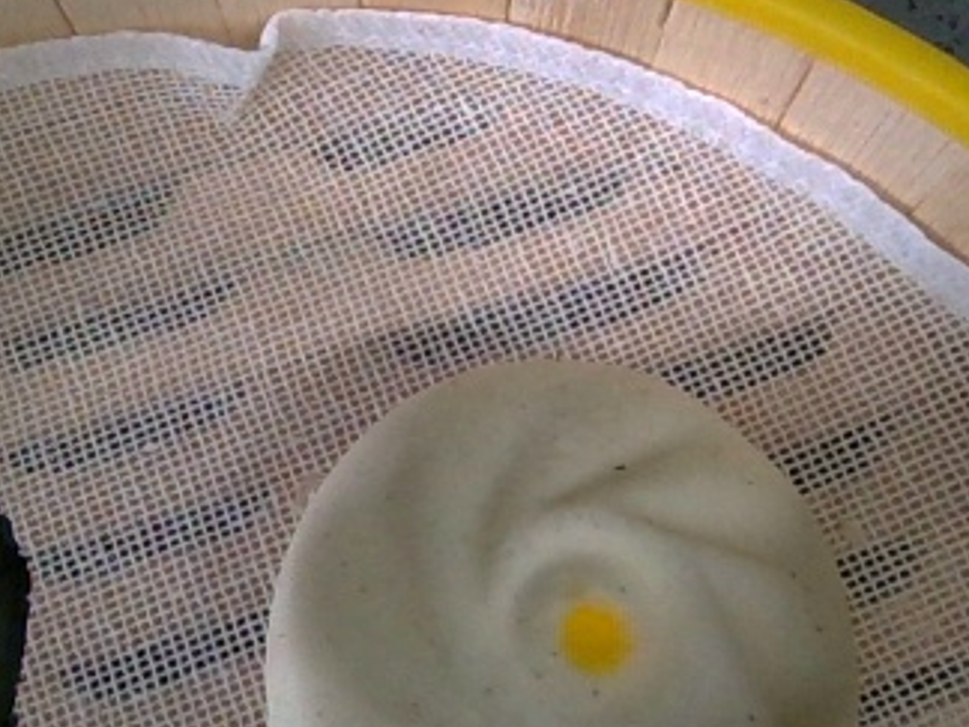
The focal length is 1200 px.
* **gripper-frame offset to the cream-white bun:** 0.1 inches right, 0.2 inches down and 0.3 inches back
